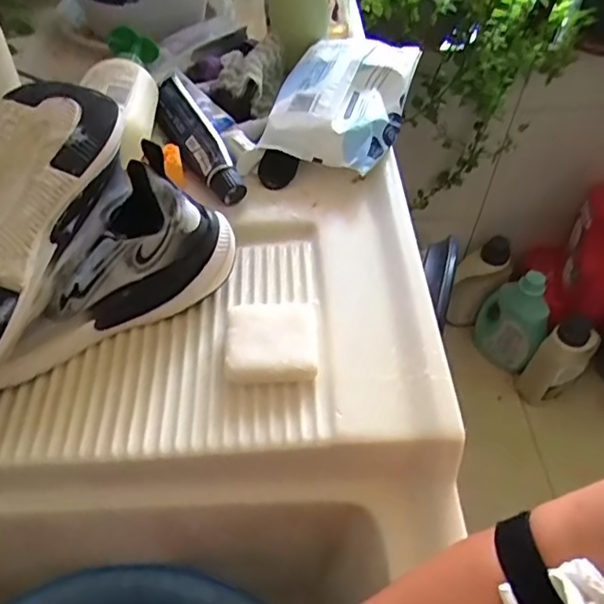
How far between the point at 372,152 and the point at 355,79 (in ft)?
0.280

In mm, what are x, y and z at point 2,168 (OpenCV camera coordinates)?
(-200, -89, 393)

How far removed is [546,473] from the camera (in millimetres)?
1512

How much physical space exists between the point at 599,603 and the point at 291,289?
0.299m

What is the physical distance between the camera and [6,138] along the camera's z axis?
0.400 meters

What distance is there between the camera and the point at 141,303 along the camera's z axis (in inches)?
17.12

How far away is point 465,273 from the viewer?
1.597 m

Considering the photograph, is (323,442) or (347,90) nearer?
(323,442)

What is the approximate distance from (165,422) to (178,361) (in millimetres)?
51

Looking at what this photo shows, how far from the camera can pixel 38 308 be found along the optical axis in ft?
1.285

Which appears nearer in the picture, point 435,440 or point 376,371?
point 435,440

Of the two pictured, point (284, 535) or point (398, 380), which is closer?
point (398, 380)

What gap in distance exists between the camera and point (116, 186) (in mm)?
446

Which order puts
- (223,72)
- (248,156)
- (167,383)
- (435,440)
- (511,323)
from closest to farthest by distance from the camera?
(435,440) → (167,383) → (248,156) → (223,72) → (511,323)

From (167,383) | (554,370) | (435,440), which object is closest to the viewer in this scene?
(435,440)

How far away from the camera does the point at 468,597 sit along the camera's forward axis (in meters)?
0.302

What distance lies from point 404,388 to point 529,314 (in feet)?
4.264

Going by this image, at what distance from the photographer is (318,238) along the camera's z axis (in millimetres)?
515

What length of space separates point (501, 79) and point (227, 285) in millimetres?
848

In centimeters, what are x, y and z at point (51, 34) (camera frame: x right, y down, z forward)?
(-30.7, -32.8, 71.8)

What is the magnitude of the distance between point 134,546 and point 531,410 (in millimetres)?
1291

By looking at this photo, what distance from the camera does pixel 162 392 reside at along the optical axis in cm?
42.0

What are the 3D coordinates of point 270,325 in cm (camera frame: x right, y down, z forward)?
(-2.4, 1.7, 43.6)
